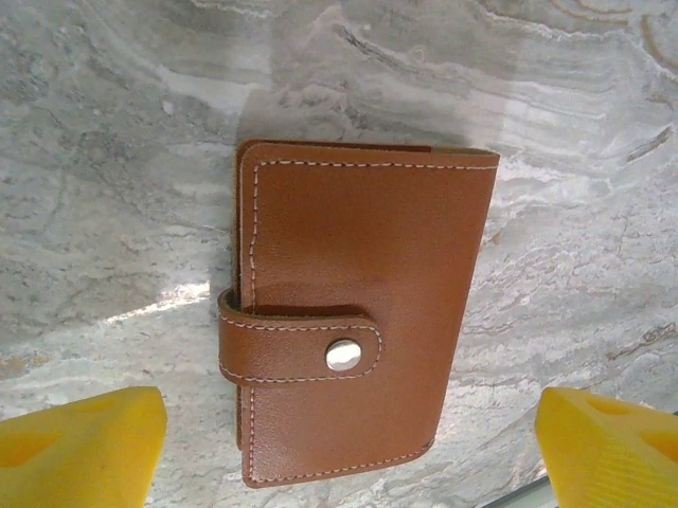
From this vantage point, how far off is the shut card holder located at (366, 265)? 10.9 centimeters.
Determine whether the snap strap located at (302, 344) is located at a distance greater than 20 centimeters from the camera. Yes or no? No.
The spot at pixel (307, 80) closer than the spot at pixel (42, 39)? Yes or no? No.
Is it the spot at pixel (35, 31) or the spot at pixel (630, 50) that's farther from the camera? The spot at pixel (630, 50).
